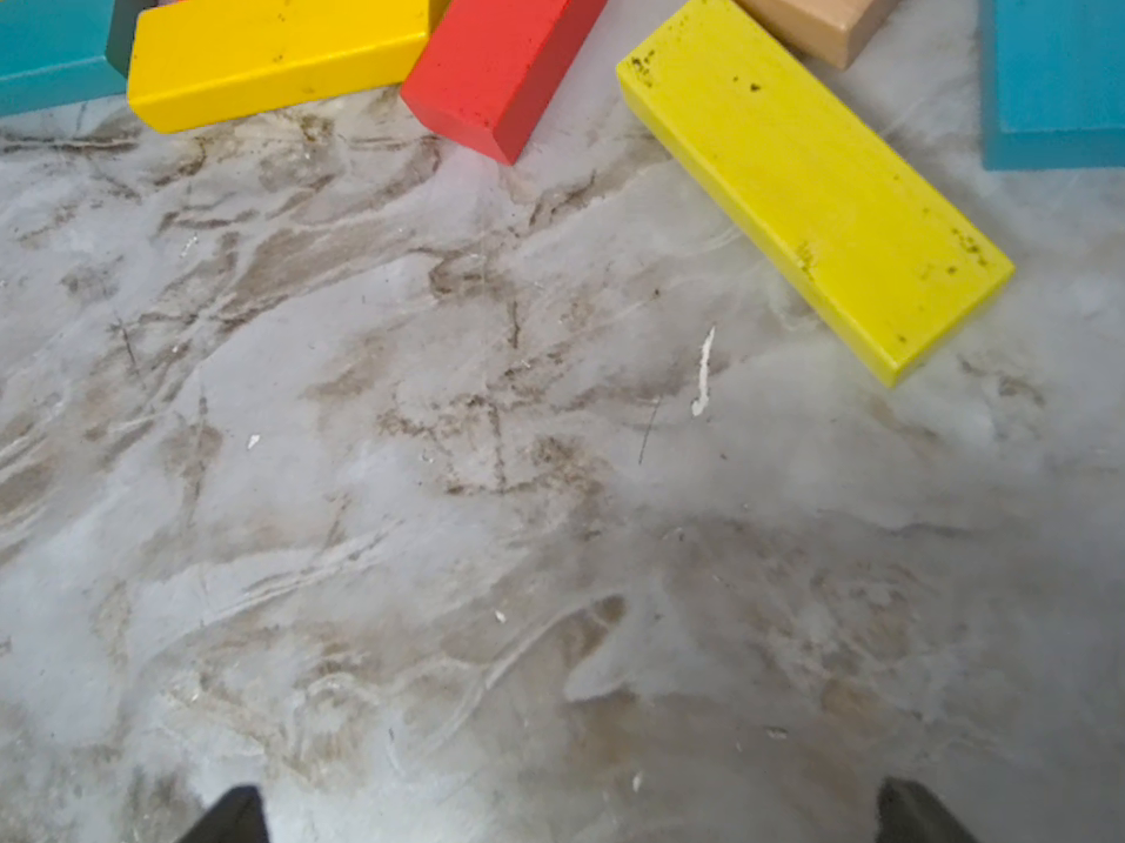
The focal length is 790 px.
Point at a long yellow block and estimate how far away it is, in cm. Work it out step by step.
Position in the image: (878, 251)
Endpoints: (667, 23), (953, 328)
Span in pixels = √((953 - 667)² + (328 - 23)²) = 418 px
Real span ≈ 8.8 cm
Distance = focal length · real span / span in pixels = 790 · 8.8 / 418 = 16.6 cm
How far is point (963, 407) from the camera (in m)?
0.15
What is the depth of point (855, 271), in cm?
15.3
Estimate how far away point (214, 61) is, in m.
0.21
